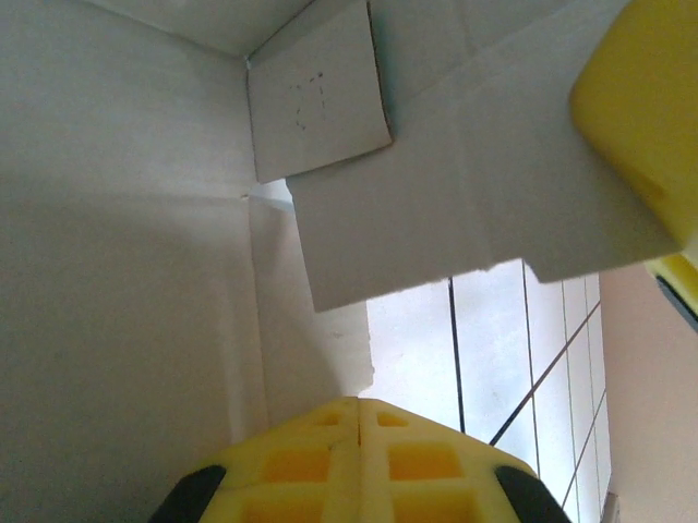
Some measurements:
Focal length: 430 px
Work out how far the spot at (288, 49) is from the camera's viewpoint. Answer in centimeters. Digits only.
7.9
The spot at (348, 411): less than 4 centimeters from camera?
no
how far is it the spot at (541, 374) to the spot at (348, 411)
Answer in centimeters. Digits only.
22.1
